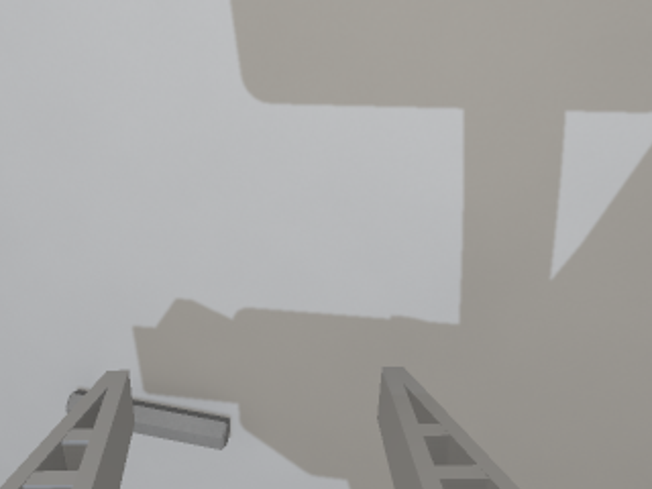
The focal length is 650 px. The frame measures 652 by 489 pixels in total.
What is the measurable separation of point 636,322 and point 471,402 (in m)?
0.038

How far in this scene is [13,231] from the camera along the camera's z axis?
0.475 ft

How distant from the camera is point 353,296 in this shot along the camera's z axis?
0.461ft

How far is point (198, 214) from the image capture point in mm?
136

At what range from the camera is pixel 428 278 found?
0.136 metres

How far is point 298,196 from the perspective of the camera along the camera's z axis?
0.427 ft

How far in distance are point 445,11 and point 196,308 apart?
0.266 feet

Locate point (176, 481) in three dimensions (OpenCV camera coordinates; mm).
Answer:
(-43, 69, 182)

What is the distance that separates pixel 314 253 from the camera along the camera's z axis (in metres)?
0.136

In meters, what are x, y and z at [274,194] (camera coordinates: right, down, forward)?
(-0.011, -0.010, 0.131)

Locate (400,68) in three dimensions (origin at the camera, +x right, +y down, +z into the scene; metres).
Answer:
(0.012, -0.030, 0.115)

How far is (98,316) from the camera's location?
154 mm

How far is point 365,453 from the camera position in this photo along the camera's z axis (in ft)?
0.539

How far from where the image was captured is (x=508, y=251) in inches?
5.12
